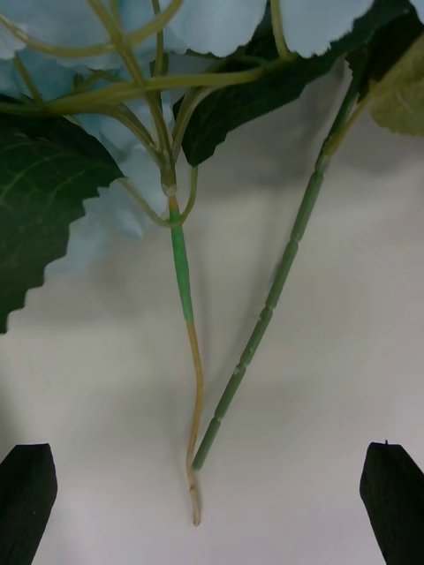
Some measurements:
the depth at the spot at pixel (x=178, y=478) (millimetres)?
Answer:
The camera is 201 millimetres from the spot at pixel (x=178, y=478).
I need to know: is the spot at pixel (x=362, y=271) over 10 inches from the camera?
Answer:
no
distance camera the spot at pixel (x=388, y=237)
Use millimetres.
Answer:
The depth is 170 millimetres.
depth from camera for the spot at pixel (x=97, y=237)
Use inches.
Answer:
Maybe 5.5 inches.
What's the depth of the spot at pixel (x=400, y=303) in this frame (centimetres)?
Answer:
18.6 centimetres.
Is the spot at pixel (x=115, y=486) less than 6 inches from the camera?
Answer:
no
